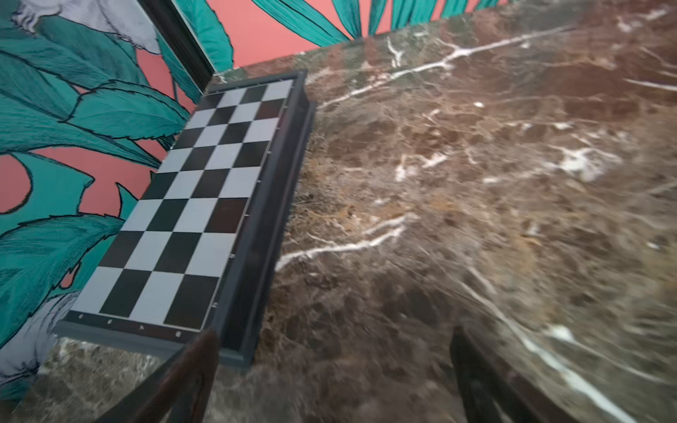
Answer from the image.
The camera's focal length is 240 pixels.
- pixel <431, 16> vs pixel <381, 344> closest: pixel <381, 344>
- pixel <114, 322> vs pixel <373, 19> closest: pixel <114, 322>
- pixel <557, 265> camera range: 13.6 centimeters
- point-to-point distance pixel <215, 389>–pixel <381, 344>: 10.5 centimeters
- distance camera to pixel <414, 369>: 12.7 centimeters
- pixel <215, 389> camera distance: 14.6 centimeters
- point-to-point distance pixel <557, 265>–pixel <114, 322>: 26.5 centimeters
